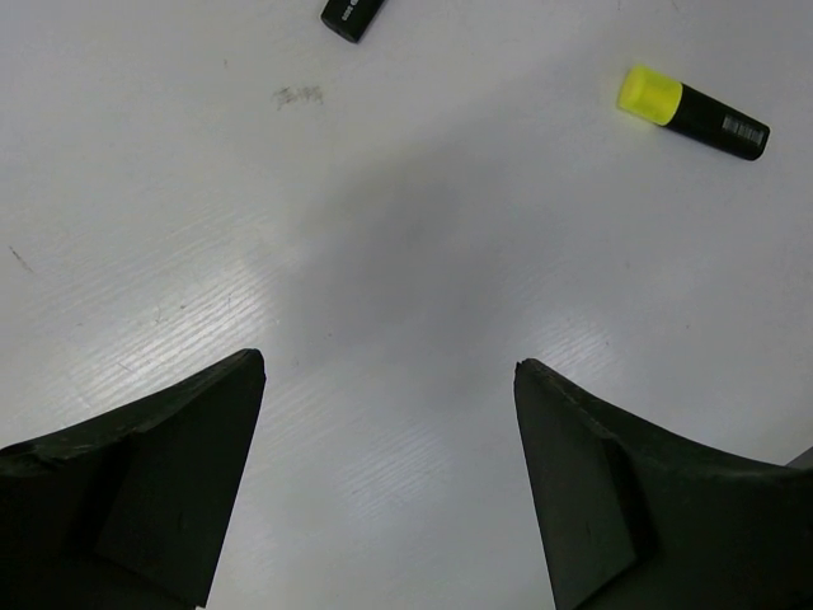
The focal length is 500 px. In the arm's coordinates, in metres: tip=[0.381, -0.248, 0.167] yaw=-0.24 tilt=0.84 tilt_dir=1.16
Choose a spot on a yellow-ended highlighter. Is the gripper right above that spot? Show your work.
Yellow-ended highlighter: at (653, 95)
Where the gripper would land: (351, 322)
Error right in the picture ≈ 0.180 m
Error up in the picture ≈ 0.139 m
Picture right, in the arm's axes = (cos(yaw), sin(yaw)) = (cos(-0.24), sin(-0.24)) = (0.971, -0.238)
Picture up, in the arm's axes = (-sin(yaw), cos(yaw)) = (0.238, 0.971)
Move = error right × picture right + error up × picture up = 0.180 × (0.971, -0.238) + 0.139 × (0.238, 0.971) = (0.208, 0.092) m
New position = tip + move = (0.381, -0.248) + (0.208, 0.092) = (0.589, -0.156) m
Distance to move = √(0.208² + 0.092²) = 0.227 m
Lined up (within 0.02 m)? 0.227 ≥ 0.02, so no
